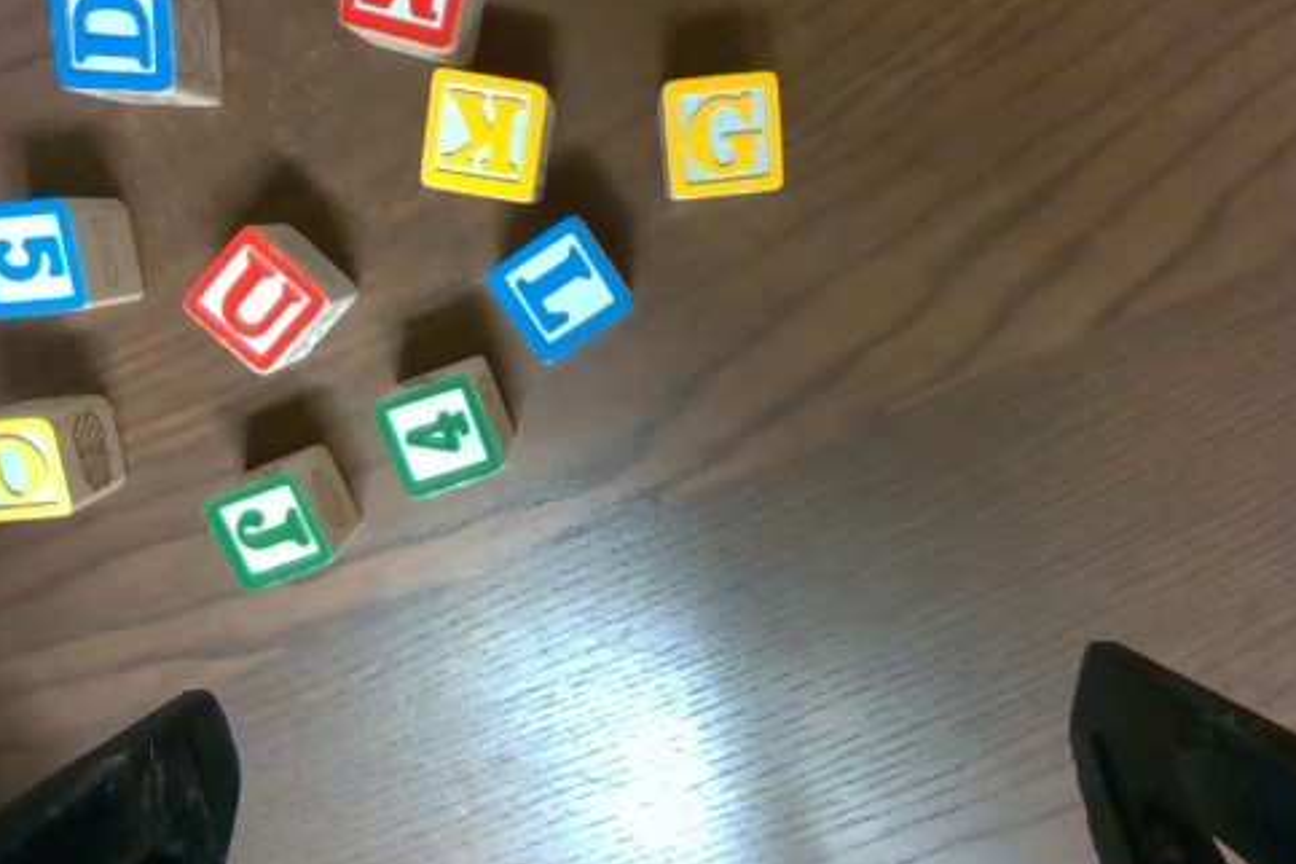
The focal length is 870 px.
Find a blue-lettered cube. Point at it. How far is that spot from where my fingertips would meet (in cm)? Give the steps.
Where the fingertips would meet: pixel (622, 742), depth ≈ 9.5 cm
Blue-lettered cube: pixel (562, 285), depth ≈ 23.8 cm
Forward = object depth - fingertip depth = 23.8 - 9.5 = 14.3 cm
Right of the fingertips ≈ -1.7 cm
Down from the fingertips ≈ -7.2 cm
Distance = √(forward² + right² + down²) = √(14.3² + (-1.7)² + (-7.2)²) = 16.1 cm
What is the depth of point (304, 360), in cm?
27.3
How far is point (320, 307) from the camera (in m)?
0.239
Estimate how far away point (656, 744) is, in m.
0.305
